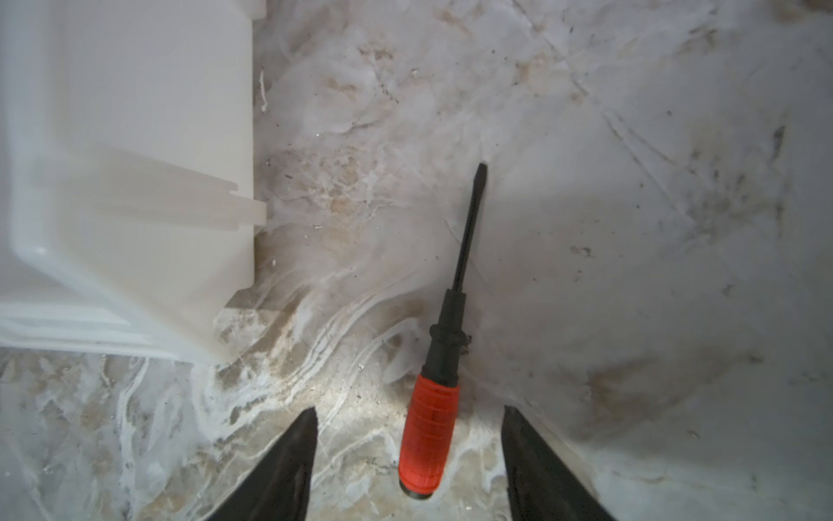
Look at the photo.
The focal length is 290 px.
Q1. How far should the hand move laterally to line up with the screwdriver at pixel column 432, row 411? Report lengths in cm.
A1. right by 0.7 centimetres

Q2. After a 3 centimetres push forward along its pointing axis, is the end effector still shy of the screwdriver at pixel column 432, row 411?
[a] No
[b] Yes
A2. [a]

